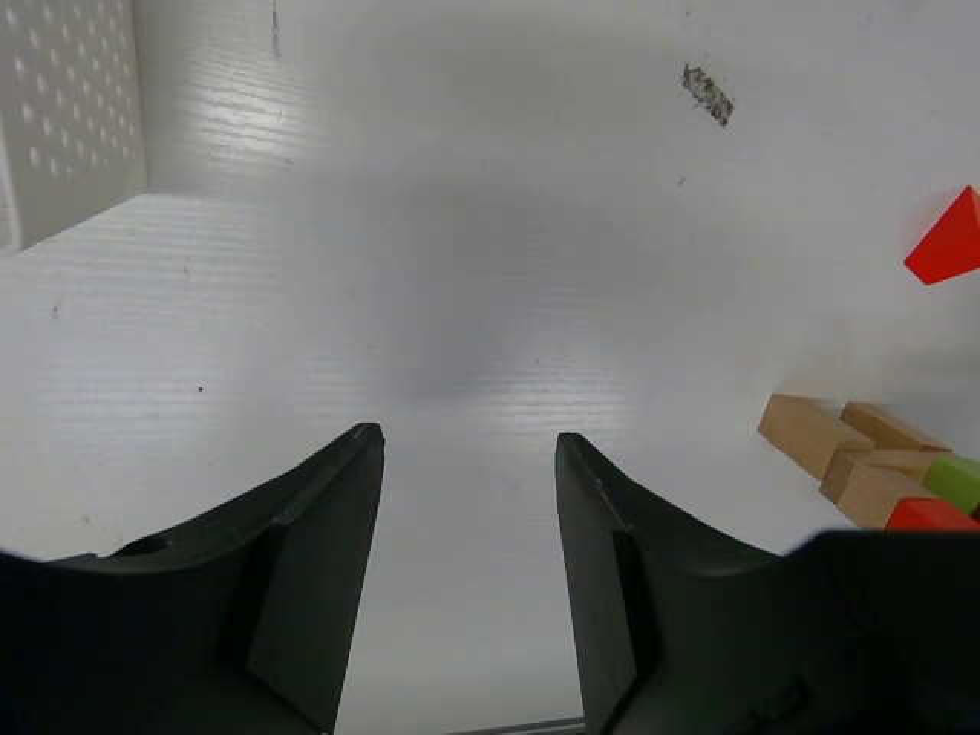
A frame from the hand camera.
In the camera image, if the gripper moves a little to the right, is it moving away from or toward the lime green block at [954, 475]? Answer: toward
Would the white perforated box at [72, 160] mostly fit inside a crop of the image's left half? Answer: yes
